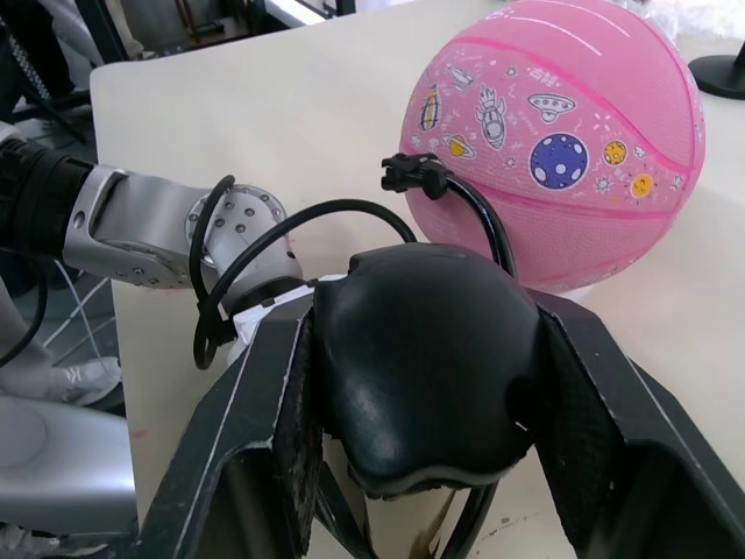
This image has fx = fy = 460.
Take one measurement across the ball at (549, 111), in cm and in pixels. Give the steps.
Real span ~ 15.1 cm
Edge pixels: (472, 26), (661, 234)
Span in the image = sqrt((661 - 472)**2 + (234 - 26)**2) = 281 px
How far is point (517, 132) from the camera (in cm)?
21.7
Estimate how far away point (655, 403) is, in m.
0.061
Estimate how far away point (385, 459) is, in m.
0.065
